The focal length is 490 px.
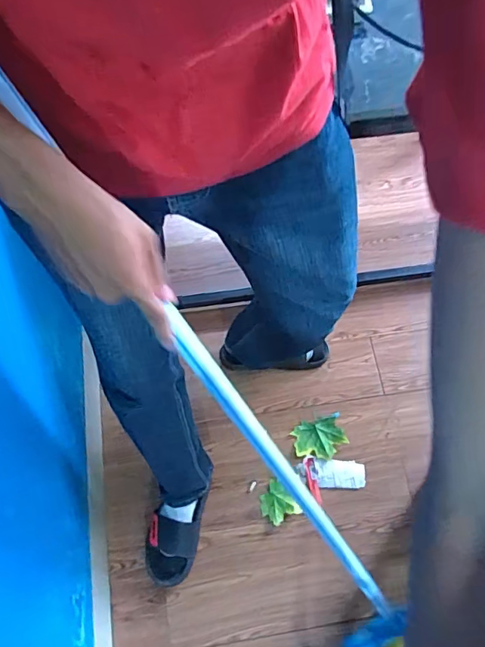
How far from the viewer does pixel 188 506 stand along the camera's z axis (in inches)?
41.13

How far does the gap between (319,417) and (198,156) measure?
33.27 inches

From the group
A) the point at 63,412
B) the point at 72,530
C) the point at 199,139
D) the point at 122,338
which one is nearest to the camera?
the point at 199,139

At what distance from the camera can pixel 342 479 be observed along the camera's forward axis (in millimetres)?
1115

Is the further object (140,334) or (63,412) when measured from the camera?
(63,412)

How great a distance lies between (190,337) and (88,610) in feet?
2.455

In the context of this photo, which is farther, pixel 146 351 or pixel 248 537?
pixel 248 537

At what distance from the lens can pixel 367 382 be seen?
4.113 feet

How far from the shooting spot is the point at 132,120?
1.492 ft

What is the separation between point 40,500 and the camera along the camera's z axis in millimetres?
844

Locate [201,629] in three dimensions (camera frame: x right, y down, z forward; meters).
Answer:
(-0.091, 0.677, 0.981)

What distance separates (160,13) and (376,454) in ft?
3.463

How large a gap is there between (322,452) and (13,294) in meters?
0.739

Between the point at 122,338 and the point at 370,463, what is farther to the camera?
the point at 370,463

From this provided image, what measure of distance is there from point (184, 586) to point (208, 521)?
15.2 centimetres

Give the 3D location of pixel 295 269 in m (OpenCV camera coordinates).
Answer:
(0.079, -0.070, 0.722)

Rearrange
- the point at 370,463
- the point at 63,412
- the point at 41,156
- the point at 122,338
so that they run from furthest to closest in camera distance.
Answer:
the point at 370,463, the point at 63,412, the point at 122,338, the point at 41,156

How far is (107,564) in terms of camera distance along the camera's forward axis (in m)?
1.073

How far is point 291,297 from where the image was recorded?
2.560 feet

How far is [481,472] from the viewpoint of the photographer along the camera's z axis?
12.6 centimetres

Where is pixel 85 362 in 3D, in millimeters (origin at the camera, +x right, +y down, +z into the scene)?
(-375, 109, 1219)

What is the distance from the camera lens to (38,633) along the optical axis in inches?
28.38

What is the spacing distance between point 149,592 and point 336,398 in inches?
25.55
